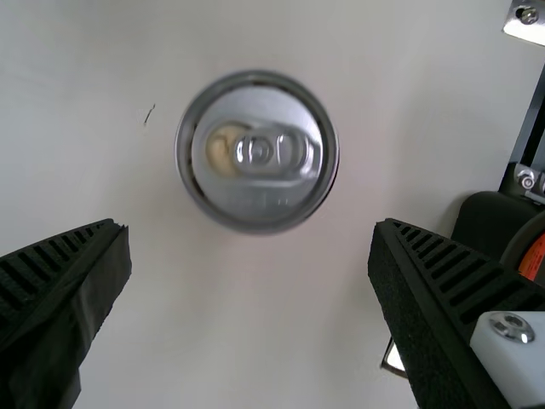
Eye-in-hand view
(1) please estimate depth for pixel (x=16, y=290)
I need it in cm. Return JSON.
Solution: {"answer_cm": 7.8}
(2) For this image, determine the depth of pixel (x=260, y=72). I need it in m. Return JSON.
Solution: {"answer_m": 0.260}
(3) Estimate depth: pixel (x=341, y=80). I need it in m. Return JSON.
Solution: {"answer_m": 0.259}
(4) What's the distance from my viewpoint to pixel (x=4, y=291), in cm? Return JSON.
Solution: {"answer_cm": 7.7}
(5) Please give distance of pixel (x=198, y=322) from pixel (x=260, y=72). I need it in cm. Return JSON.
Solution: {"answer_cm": 20.5}
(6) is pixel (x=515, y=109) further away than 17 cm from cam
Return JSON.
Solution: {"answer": true}
